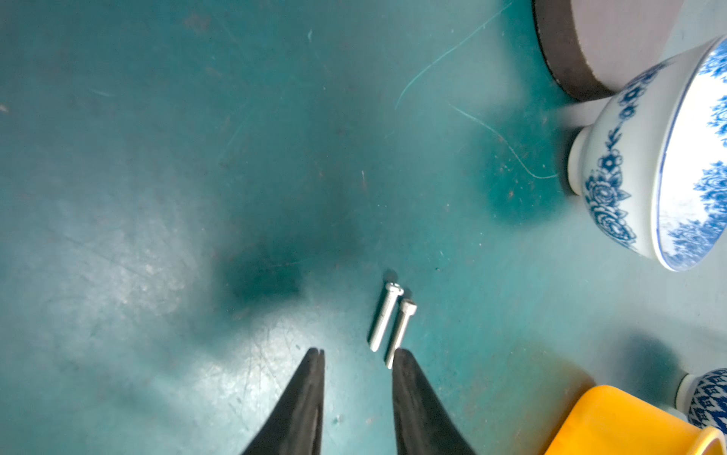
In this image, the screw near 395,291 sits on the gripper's right.
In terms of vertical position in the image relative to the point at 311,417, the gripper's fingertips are further up.
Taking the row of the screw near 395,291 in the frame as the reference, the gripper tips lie below it.
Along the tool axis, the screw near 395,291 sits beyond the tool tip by 3.6 cm.
